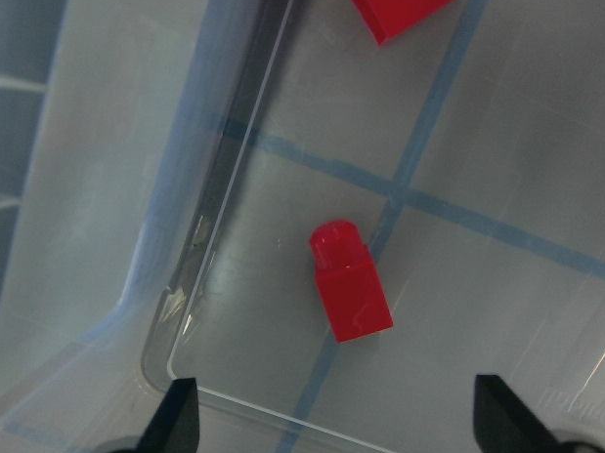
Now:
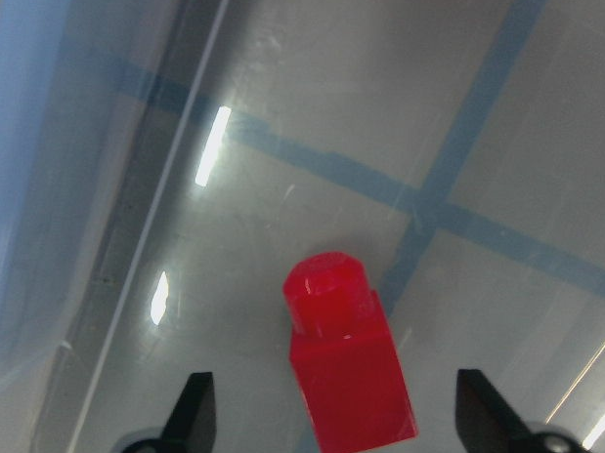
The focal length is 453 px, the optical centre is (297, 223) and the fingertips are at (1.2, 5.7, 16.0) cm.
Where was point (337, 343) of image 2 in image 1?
[341, 270]
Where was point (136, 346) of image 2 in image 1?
[214, 286]
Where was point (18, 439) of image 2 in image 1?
[135, 355]
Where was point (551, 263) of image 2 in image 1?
[476, 223]
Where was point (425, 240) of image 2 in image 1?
[397, 213]
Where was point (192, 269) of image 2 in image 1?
[250, 236]
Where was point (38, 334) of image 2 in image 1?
[156, 279]
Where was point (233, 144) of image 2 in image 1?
[275, 156]
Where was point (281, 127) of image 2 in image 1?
[304, 144]
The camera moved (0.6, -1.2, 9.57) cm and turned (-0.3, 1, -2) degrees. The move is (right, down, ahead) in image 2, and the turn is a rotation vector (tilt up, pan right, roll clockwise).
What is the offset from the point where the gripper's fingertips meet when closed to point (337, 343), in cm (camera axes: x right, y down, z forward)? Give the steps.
Same point in image 1: (341, 270)
Lens distortion: small
Without the rotation = (341, 270) rotated by (0.3, -1, 2) degrees = (331, 269)
Disparity in y = 269 − 343 = -74 px
Pixels from centre = 269 − 223 = 46 px
Depth = (focal length × move down − pixels from centre × move ahead) ÷ disparity = (453 × (-1.2) − 46 × 9.57) ÷ (-74) = (-543.6 − 440.22) ÷ (-74) = -983.82 ÷ (-74) = 13.3 cm
Right of the camera = (x − centre x) × depth ÷ focal length = (337 − 297) × 13.3 ÷ 453 = 1.2 cm
Down from the camera = (y − centre y) × depth ÷ focal length = (343 − 223) × 13.3 ÷ 453 = 3.5 cm
Offset = (right, down, depth) − fingertips = (1.2, 3.5, 13.3) − (1.2, 5.7, 16.0) = (0.0, -2.2, -2.7) cm
If I closed now, would that point be between the fingertips? no
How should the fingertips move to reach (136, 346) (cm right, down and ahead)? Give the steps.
Same point in image 1: (214, 286)
Lens distortion: small
Without the rotation = (214, 286) rotated by (0.3, -1, 2) degrees = (204, 281)
Disparity in x = 204 − 136 = 68 px
Pixels from centre = 204 − 297 = -93 px
Depth = (focal length × move right − pixels from centre × move ahead) ÷ disparity = (453 × 0.6 − (-93) × 9.57) ÷ 68 = (271.8 − (-890.01)) ÷ 68 = 1161.81 ÷ 68 = 17.1 cm
Right of the camera = (x − centre x) × depth ÷ focal length = (136 − 297) × 17.1 ÷ 453 = -6.1 cm
Down from the camera = (y − centre y) × depth ÷ focal length = (346 − 223) × 17.1 ÷ 453 = 4.6 cm
Offset = (right, down, depth) − fingertips = (-6.1, 4.6, 17.1) − (1.2, 5.7, 16.0) = (-7.3, -1.1, 1.1) cm
If I closed now, would that point be between the fingertips? no
